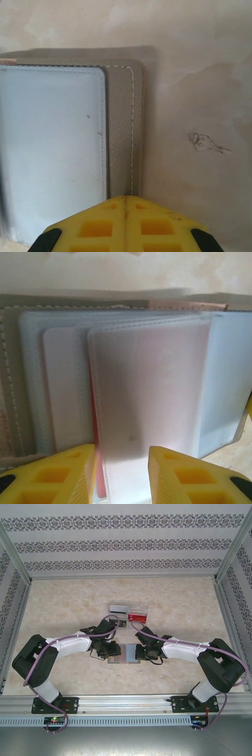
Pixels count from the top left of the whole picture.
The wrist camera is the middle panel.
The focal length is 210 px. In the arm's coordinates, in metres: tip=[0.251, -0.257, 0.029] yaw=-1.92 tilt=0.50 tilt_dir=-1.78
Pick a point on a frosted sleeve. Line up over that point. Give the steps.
Frosted sleeve: at (150, 388)
Spot straight below the gripper: (118, 450)
Offset right in the picture ≈ 0.015 m
Offset up in the picture ≈ 0.028 m
Picture right, in the arm's axes = (cos(yaw), sin(yaw)) = (cos(-1.92), sin(-1.92)) = (-0.342, -0.940)
Picture up, in the arm's axes = (-sin(yaw), cos(yaw)) = (0.940, -0.342)
Move = offset right · picture right + offset up · picture up = 0.015 · (-0.342, -0.940) + 0.028 · (0.940, -0.342) = (0.021, -0.024) m
Target = tip + move = (0.251, -0.257) + (0.021, -0.024) = (0.272, -0.281) m
Length of the move = √(0.021² + (-0.024)²) = 0.032 m
Lined up to begin with (within 0.02 m)? 0.032 ≥ 0.02, so no
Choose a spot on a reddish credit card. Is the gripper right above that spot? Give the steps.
Reddish credit card: at (94, 425)
Spot straight below the gripper: (118, 450)
Offset right in the picture ≈ -0.011 m
Offset up in the picture ≈ 0.016 m
Picture right, in the arm's axes = (cos(yaw), sin(yaw)) = (cos(-1.92), sin(-1.92)) = (-0.342, -0.940)
Picture up, in the arm's axes = (-sin(yaw), cos(yaw)) = (0.940, -0.342)
Move = offset right · picture right + offset up · picture up = -0.011 · (-0.342, -0.940) + 0.016 · (0.940, -0.342) = (0.019, 0.005) m
Target = tip + move = (0.251, -0.257) + (0.019, 0.005) = (0.270, -0.252) m
Length of the move = √(0.019² + 0.005²) = 0.01965 m
Lined up (within 0.02 m)? 0.01965 < 0.02, so yes
